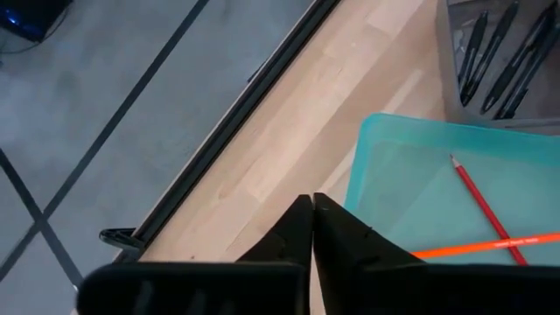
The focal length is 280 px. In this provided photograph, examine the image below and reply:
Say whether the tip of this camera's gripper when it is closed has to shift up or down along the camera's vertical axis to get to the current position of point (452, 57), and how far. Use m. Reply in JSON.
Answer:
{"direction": "up", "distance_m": 0.120}

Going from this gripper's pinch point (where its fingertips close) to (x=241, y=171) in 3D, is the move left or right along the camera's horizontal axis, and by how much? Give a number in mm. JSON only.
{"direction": "left", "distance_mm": 70}

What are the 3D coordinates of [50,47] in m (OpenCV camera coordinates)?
(-1.729, -0.839, 2.084)

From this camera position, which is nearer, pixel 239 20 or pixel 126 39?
pixel 239 20

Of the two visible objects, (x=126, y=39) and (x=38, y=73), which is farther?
(x=38, y=73)

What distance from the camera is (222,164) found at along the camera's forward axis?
0.42 meters

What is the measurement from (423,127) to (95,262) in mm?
1759

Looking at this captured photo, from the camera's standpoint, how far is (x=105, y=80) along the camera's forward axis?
1.81 metres

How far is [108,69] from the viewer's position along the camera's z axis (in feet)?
5.99

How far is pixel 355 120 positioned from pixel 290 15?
1.31 metres

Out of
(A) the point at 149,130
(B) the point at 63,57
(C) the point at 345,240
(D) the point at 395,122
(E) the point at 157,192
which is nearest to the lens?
(C) the point at 345,240

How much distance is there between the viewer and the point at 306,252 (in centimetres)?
6.4

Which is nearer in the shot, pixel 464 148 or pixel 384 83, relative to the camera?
pixel 464 148

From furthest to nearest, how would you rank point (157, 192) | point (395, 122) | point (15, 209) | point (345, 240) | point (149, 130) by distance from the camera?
point (15, 209) > point (149, 130) > point (157, 192) > point (395, 122) > point (345, 240)

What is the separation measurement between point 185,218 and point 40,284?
1806 mm

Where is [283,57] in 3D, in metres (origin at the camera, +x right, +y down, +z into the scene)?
(0.001, -0.152, 0.417)

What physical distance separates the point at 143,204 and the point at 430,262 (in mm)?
1481

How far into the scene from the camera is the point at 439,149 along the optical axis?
1.080 feet

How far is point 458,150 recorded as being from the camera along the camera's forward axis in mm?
322

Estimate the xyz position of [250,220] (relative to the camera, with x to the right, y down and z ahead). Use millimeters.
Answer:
(-44, 83, 387)

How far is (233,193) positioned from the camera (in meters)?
0.41

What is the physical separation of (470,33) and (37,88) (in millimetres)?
2638

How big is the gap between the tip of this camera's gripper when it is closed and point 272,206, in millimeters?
276

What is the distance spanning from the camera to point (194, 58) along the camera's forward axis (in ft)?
5.28

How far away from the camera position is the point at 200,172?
430mm

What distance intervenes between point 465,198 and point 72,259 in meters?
1.92

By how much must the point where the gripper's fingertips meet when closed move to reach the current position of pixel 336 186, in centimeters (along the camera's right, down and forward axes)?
(5.8, 1.5, 25.2)
